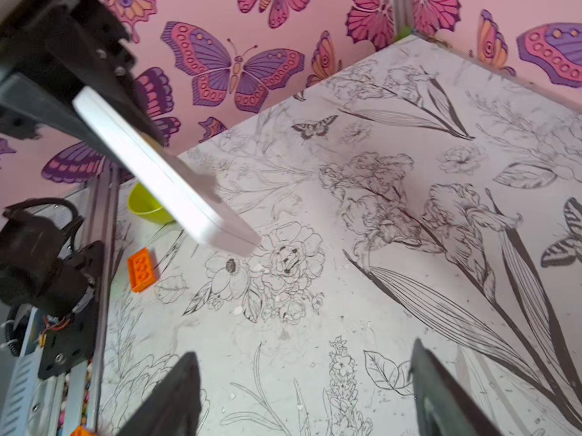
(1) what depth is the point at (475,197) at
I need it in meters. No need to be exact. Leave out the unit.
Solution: 0.41
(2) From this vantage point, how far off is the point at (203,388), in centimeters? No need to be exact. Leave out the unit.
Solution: 38
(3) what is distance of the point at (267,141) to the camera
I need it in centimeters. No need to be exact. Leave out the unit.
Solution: 62
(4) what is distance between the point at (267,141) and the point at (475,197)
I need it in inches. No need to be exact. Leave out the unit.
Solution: 15
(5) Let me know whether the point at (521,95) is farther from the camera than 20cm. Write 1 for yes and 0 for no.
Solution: 1
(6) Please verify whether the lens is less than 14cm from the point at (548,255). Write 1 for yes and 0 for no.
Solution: 0
